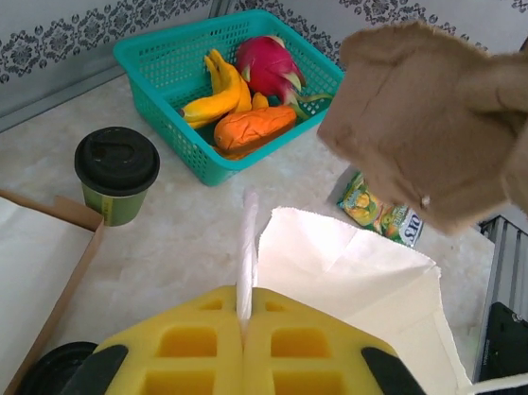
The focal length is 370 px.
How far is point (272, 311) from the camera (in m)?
0.081
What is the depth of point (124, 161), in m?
0.391
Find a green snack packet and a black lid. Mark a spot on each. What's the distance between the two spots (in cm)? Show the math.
Green snack packet: pixel (397, 224), depth ≈ 60.1 cm
Black lid: pixel (116, 159), depth ≈ 39.0 cm
Difference across the image ≈ 39.6 cm
Depth difference = 60.1 - 39.0 = 21.1 cm
Total distance = √(difference across the image² + depth difference²) = √(39.6² + 21.1²) = 44.9 cm
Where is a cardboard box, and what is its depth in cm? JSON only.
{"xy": [65, 210], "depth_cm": 42.9}
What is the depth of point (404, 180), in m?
0.130
